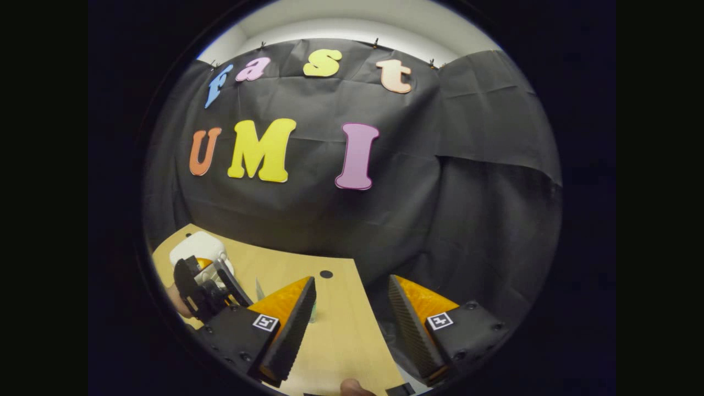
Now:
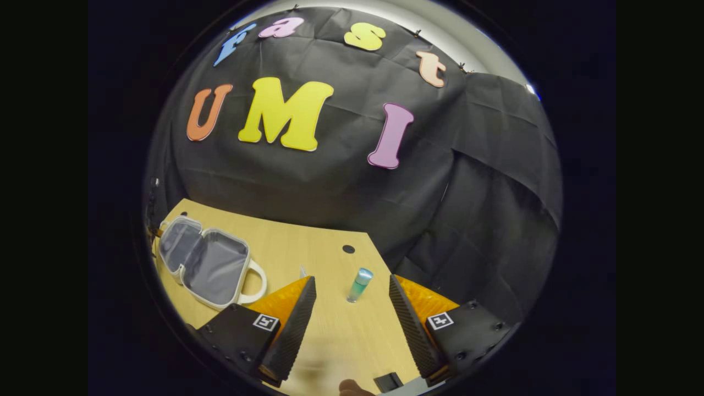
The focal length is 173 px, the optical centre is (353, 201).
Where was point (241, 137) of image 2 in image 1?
[229, 174]
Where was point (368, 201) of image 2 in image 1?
[348, 225]
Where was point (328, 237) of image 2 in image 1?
[308, 263]
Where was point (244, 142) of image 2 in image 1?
[232, 177]
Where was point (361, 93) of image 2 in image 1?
[323, 120]
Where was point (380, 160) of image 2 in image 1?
[350, 182]
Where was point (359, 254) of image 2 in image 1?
[337, 279]
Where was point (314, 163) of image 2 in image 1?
[287, 193]
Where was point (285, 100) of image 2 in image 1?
[258, 139]
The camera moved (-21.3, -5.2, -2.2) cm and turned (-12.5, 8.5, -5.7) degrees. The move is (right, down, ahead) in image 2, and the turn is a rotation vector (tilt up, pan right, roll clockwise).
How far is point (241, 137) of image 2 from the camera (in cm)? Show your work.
Same point in image 1: (229, 174)
Lens distortion: too large to triangulate
Depth ≈ 52.4 cm
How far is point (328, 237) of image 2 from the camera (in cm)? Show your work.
Same point in image 1: (308, 263)
Lens distortion: too large to triangulate
Depth ≈ 73.7 cm
